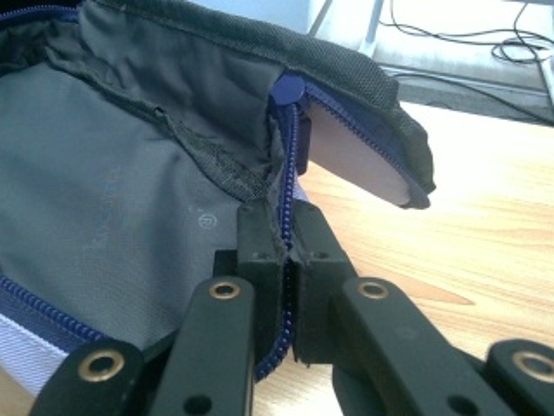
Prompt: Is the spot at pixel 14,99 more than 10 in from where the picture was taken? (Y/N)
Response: N

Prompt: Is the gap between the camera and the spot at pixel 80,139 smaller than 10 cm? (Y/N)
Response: N

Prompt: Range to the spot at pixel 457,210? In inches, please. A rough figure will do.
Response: Close to 12 in.

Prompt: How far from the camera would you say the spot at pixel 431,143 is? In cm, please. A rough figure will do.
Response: I'd say 36 cm.

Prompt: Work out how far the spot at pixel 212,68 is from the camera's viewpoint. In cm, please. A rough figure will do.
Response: Depth: 17 cm.

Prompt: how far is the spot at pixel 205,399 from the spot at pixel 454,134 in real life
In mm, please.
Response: Close to 377 mm.

